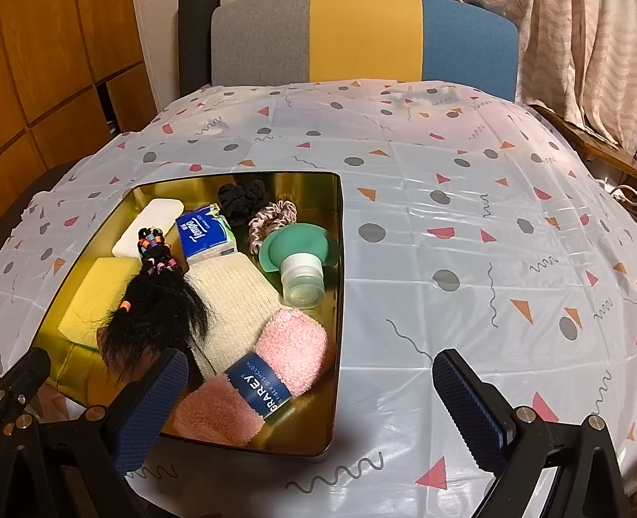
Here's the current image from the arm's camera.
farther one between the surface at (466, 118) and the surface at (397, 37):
surface at (397, 37)
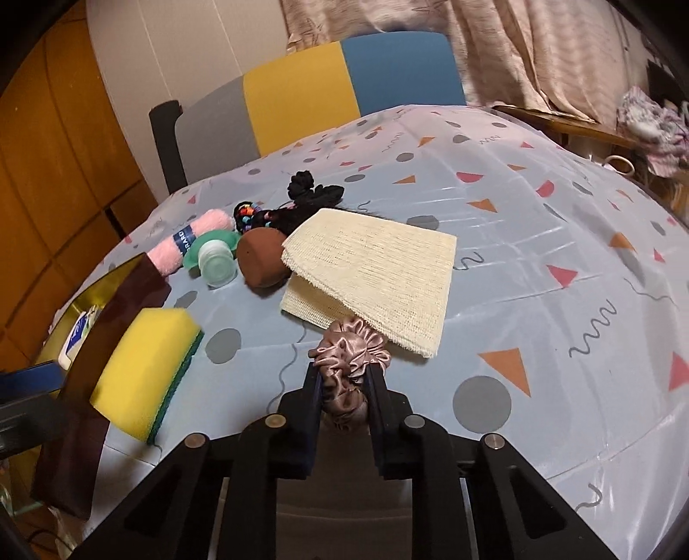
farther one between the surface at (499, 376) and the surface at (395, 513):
surface at (499, 376)
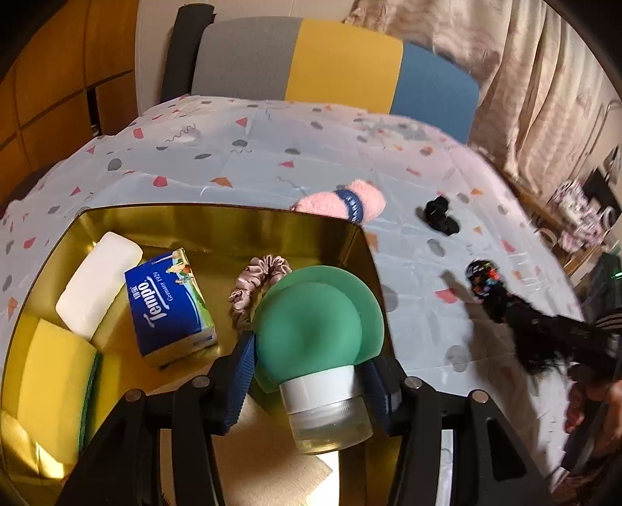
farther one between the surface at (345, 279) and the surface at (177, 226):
surface at (177, 226)
